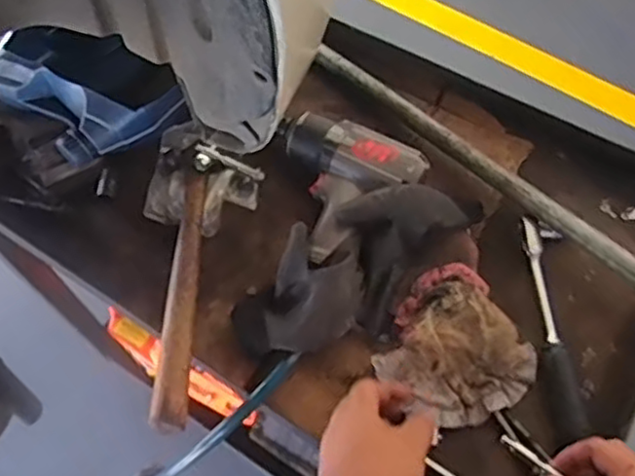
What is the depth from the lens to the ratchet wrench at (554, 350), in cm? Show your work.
Edges: (522, 217), (577, 440)
Real size across the view ≈ 22.9 cm
Apparent size = √((577 − 522)² + (440 − 217)²) = 230 px
Focal length ≈ 670 px
Distance = focal length × real size ÷ apparent size = 670 × 22.9 ÷ 230 = 66.7 cm
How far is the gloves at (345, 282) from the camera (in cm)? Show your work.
Edges: (241, 344), (474, 217)
Real size across the view ≈ 27.2 cm
Apparent size = √((474 − 241)² + (344 − 217)²) = 265 px
Distance = focal length × real size ÷ apparent size = 670 × 27.2 ÷ 265 = 68.8 cm
